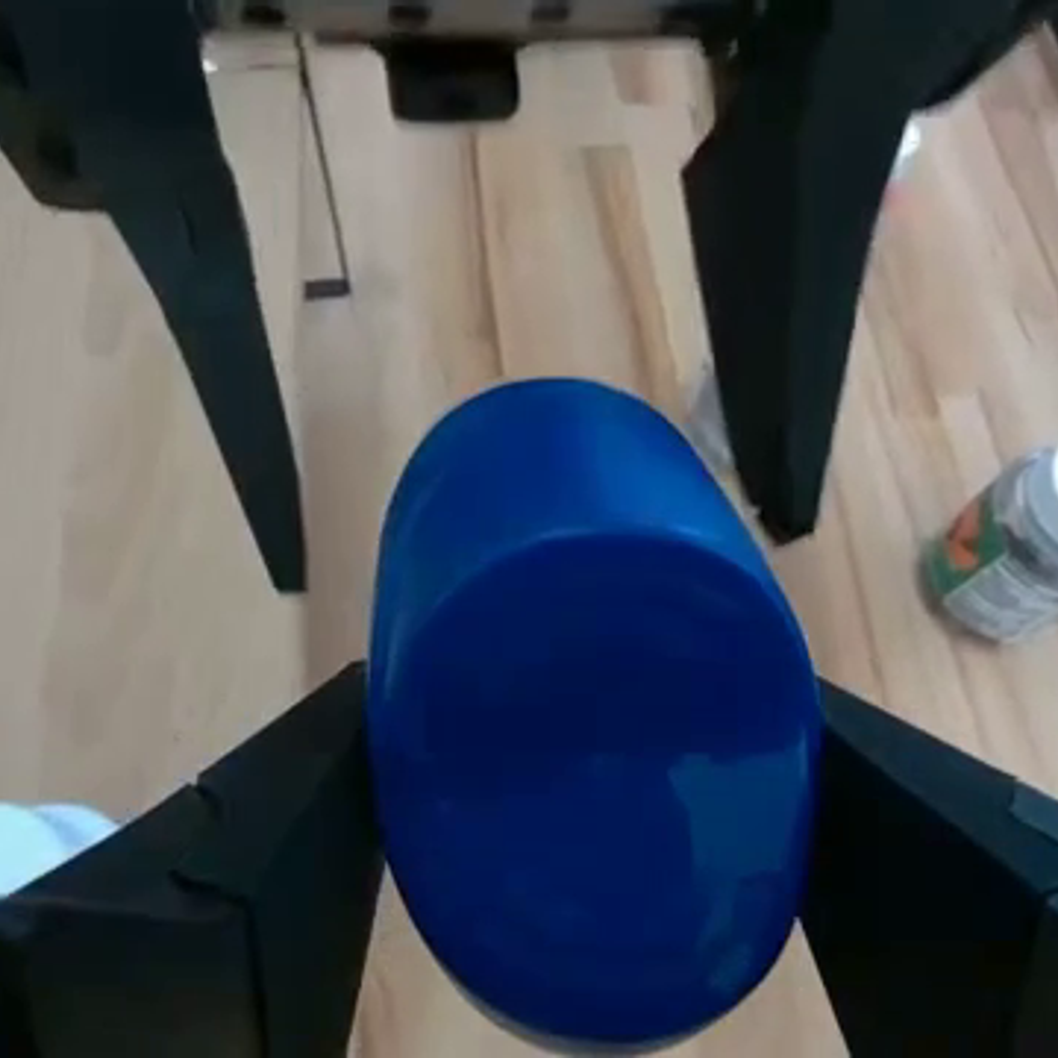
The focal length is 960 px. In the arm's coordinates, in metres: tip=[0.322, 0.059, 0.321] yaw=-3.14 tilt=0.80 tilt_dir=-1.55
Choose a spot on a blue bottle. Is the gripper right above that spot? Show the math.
Blue bottle: pixel (598, 721)
Going straight down, the gripper lands at: (588, 696)
Error right in the image: about -0.001 m
Error up in the image: about -0.010 m
Image right, in the arm's axes = (cos(yaw), sin(yaw)) = (cos(-3.14), sin(-3.14)) = (-1.000, -0.002)
Image up, in the arm's axes = (-sin(yaw), cos(yaw)) = (0.002, -1.000)
Move = error right * image right + error up * image up = -0.001 * (-1.000, -0.002) + (-0.010) * (0.002, -1.000) = (0.001, 0.010) m
New position = tip + move = (0.322, 0.059) + (0.001, 0.010) = (0.323, 0.069) m
Distance to move = sqrt(0.001^2 + 0.010^2) = 0.010 m
Lined up (within 0.02 m)? 0.010 < 0.02, so yes
